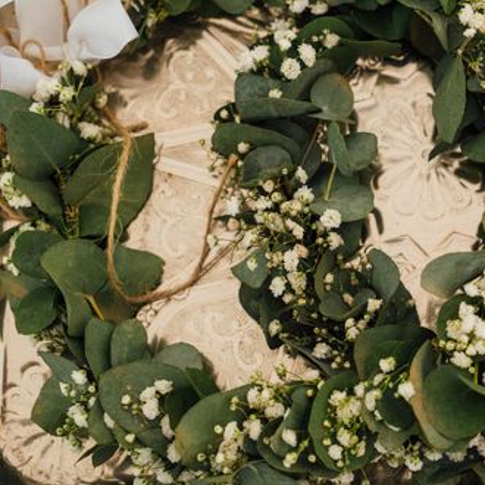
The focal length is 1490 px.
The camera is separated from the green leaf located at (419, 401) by 558 millimeters.
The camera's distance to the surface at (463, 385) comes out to 562 millimeters.
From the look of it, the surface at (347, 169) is 600 millimeters from the camera.
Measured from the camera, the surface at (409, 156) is 637 millimeters away.
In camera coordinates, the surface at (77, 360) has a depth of 604 millimeters.
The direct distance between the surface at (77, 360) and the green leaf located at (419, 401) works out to 146 millimeters.
